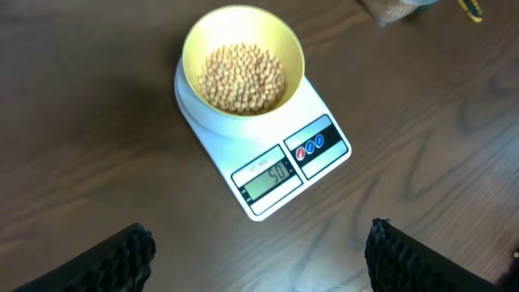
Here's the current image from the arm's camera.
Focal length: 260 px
Give the end-effector-frame move to the pale yellow bowl @ 237,23, all three parts.
Answer: You'd move 27 mm to the left, 66 mm up and 241 mm forward.
The white scale @ 274,150: how far in front of the fingers, along the direction the hand points?
Answer: About 202 mm.
Q: lateral offset of the white scale @ 274,150 from the end effector's fingertips.
Answer: It comes to 14 mm to the right.
